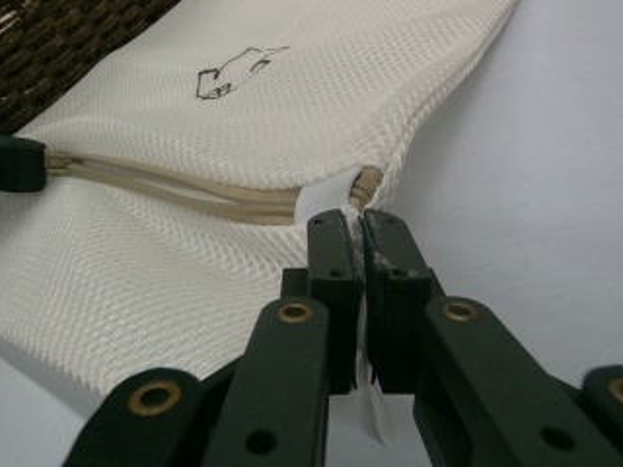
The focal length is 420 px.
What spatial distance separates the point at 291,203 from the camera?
0.167m

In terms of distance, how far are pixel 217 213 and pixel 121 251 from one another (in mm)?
46

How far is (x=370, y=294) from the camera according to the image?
84mm

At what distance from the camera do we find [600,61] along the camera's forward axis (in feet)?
0.600

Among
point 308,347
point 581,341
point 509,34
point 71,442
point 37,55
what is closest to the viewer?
point 308,347

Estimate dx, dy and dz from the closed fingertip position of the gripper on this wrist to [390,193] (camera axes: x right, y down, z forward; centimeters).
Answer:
(1.4, -2.0, 3.4)

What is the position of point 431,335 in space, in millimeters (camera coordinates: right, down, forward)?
(20, 17, 69)

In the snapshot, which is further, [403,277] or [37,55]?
[37,55]

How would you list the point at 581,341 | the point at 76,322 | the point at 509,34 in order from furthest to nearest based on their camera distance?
the point at 509,34 → the point at 76,322 → the point at 581,341

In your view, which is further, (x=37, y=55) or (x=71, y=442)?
(x=37, y=55)

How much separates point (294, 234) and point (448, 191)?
0.213 ft

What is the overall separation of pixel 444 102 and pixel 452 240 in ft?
0.264

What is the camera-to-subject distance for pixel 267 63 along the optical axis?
0.263m

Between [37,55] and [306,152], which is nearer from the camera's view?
[306,152]

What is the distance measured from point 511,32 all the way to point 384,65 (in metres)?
0.071

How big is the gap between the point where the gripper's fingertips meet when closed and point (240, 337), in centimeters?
4.5

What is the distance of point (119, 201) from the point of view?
0.691ft

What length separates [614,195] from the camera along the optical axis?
0.462ft

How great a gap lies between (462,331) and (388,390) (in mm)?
22

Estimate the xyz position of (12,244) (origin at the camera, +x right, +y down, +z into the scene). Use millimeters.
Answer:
(-150, 5, 218)

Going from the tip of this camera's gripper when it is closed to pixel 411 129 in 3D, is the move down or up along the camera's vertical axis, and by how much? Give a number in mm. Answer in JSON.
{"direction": "up", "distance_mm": 47}

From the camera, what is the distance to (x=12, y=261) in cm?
21.0

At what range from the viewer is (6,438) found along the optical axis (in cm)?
15.4

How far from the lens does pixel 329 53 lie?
0.238 m

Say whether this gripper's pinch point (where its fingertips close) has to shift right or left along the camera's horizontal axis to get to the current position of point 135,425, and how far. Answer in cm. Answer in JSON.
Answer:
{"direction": "left", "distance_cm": 3.5}

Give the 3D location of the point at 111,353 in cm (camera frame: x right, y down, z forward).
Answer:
(-6.7, 4.0, 14.5)

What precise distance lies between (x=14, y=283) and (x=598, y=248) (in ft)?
0.784
